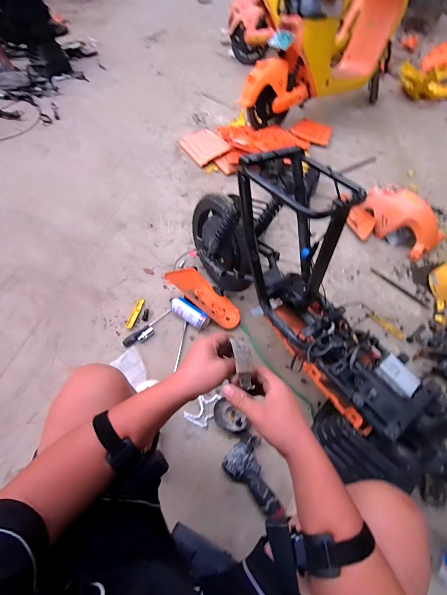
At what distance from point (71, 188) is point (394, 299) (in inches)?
76.74

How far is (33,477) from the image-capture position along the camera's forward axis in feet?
1.11

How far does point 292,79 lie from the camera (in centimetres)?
203.8

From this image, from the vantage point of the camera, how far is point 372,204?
1.55 metres

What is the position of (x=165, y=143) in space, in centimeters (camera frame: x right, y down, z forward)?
(-44.9, -118.9, 218.2)

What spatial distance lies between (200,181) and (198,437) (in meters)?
1.52

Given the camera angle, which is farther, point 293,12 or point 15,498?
point 293,12

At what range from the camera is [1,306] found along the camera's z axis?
1203 millimetres

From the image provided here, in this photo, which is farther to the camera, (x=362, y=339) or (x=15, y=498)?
(x=362, y=339)

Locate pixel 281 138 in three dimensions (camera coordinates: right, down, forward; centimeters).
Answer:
(41.6, -114.0, 202.3)

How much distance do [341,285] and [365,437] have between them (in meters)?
0.77

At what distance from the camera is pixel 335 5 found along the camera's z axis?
1764 mm

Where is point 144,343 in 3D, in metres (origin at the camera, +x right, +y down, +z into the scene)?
(-0.312, 0.183, 1.121)

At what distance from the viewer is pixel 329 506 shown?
32.5 cm

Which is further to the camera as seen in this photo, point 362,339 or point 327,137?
point 327,137

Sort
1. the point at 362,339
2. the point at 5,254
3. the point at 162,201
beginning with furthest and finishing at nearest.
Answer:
the point at 162,201
the point at 5,254
the point at 362,339

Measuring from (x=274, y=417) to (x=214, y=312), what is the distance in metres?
0.85

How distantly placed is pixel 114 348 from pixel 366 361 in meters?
0.89

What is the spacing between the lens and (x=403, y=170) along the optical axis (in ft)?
6.63

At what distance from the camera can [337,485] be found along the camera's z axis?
0.34 metres

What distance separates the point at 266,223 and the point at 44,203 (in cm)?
139.5

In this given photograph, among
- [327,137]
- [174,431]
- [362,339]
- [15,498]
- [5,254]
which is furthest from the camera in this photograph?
[327,137]

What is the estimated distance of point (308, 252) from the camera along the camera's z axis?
0.90 metres
